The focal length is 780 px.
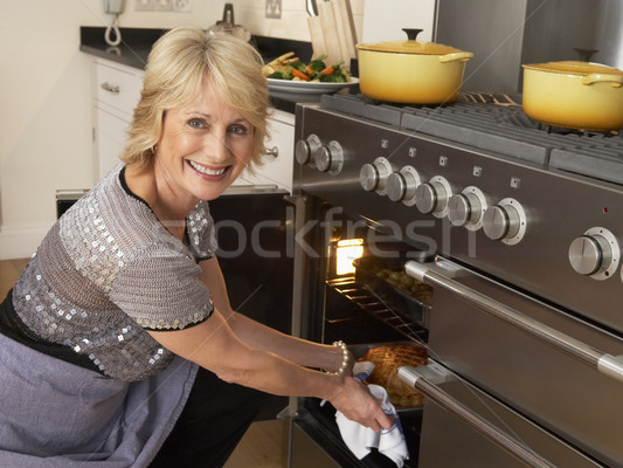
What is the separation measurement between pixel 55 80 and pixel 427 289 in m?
2.47

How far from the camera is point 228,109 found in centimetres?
127

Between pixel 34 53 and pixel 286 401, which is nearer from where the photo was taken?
pixel 286 401

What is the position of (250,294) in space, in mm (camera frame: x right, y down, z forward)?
(-145, 144, 1868)

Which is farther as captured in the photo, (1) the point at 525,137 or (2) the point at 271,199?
(2) the point at 271,199

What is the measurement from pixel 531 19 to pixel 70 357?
1.26 m

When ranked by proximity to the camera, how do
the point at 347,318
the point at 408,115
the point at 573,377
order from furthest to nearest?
the point at 347,318 > the point at 408,115 > the point at 573,377

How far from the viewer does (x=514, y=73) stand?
1851mm

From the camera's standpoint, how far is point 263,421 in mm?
2268

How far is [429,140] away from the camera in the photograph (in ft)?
4.31

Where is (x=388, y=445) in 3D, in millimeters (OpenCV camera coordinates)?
(144, 393, 1454)

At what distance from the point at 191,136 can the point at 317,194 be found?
1.43ft

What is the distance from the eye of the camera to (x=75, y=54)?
3438 mm

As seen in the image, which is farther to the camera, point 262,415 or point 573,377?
point 262,415

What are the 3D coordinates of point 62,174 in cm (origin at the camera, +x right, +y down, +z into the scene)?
(-112, -27, 353)

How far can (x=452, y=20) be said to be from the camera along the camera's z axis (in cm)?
191

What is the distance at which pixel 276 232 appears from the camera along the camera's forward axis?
1.84 m

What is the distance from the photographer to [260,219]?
1.82m

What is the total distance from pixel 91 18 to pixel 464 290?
2.73 meters

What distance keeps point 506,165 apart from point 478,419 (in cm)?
41

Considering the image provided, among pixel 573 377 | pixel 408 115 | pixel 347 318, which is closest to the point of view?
pixel 573 377

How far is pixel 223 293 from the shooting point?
1624 millimetres

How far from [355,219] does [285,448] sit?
70 cm
